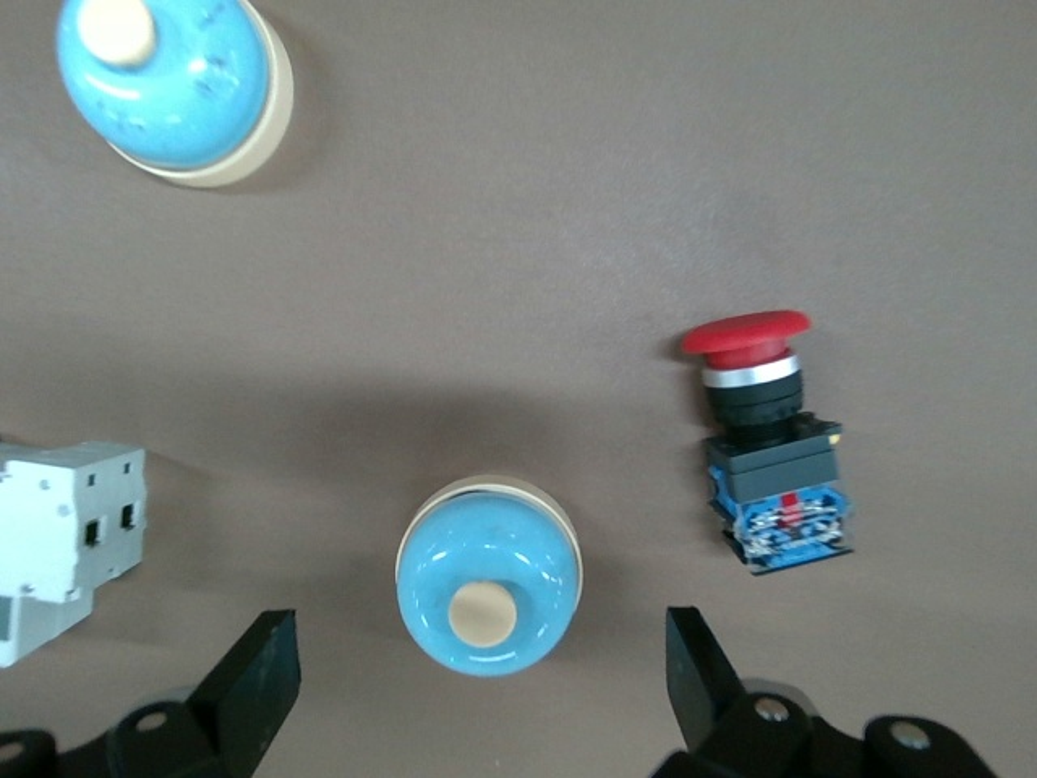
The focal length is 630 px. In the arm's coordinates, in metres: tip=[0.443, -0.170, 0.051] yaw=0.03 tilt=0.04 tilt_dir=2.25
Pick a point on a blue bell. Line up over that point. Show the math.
Blue bell: pixel (490, 581)
Going straight down, the gripper lands at: (485, 591)
Gap right in the picture ≈ 0.001 m
Gap up in the picture ≈ 0.002 m
Picture right, in the arm's axes = (cos(yaw), sin(yaw)) = (cos(0.03), sin(0.03)) = (1.000, 0.030)
Picture up, in the arm's axes = (-sin(yaw), cos(yaw)) = (-0.030, 1.000)
Move = gap right × picture right + gap up × picture up = 0.001 × (1.000, 0.030) + 0.002 × (-0.030, 1.000) = (0.001, 0.002) m
Target = tip + move = (0.443, -0.170) + (0.001, 0.002) = (0.444, -0.168) m
Distance to move = √(0.001² + 0.002²) = 0.002 m
Already lined up (within 0.02 m)? 0.002 < 0.02, so yes
